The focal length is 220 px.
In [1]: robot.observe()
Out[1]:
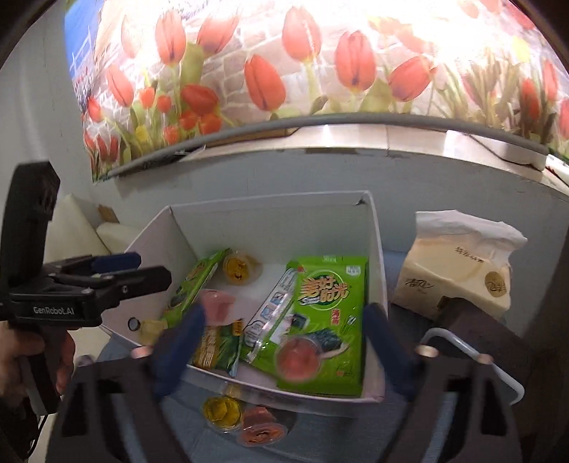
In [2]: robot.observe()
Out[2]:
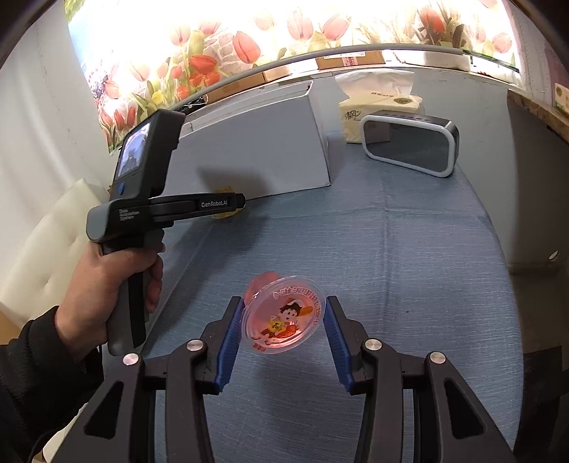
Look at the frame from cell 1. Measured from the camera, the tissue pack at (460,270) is 0.167 meters away.
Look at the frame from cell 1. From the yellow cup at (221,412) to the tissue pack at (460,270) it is 0.271 meters.
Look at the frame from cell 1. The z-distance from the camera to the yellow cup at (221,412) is 0.154 meters.
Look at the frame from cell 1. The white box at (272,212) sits 0.273 meters from the camera.
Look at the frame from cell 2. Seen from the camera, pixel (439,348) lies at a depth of 0.106 meters.
